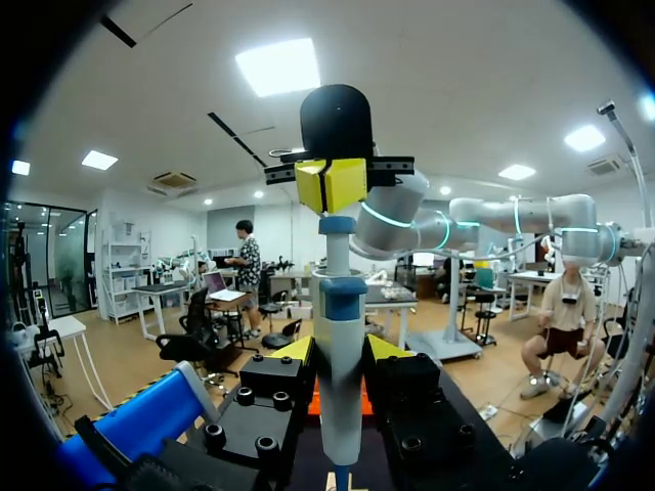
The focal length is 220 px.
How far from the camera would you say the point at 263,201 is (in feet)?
16.405

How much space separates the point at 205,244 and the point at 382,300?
5.762m

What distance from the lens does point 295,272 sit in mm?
4386

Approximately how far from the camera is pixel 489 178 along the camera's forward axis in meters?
3.443

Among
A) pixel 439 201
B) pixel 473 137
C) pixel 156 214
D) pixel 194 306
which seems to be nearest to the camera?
pixel 194 306

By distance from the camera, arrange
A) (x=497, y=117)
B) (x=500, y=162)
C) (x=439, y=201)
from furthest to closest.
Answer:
(x=439, y=201)
(x=500, y=162)
(x=497, y=117)

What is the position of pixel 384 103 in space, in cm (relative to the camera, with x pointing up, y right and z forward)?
(154.0, 46.7, 176.9)

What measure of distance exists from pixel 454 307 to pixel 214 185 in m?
4.613

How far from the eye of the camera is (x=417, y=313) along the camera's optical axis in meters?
3.836

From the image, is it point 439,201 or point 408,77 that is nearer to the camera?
point 408,77

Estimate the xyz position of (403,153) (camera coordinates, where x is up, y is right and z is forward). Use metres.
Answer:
(1.566, 1.007, 2.967)

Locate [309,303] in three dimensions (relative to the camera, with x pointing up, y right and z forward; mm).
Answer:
(-846, -506, 3793)

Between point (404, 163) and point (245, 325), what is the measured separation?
10.809 feet

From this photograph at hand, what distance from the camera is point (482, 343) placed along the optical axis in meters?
2.123

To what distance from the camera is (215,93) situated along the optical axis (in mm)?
1313

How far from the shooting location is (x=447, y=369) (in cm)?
174.8

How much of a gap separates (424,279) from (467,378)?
3744mm

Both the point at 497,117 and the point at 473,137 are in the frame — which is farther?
the point at 473,137

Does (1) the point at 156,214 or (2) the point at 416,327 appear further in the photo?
(1) the point at 156,214

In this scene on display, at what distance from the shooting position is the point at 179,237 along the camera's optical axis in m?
4.474

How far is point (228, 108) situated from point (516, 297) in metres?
5.645

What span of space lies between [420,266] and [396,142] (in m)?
3.269

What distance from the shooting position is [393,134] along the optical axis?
240.4cm
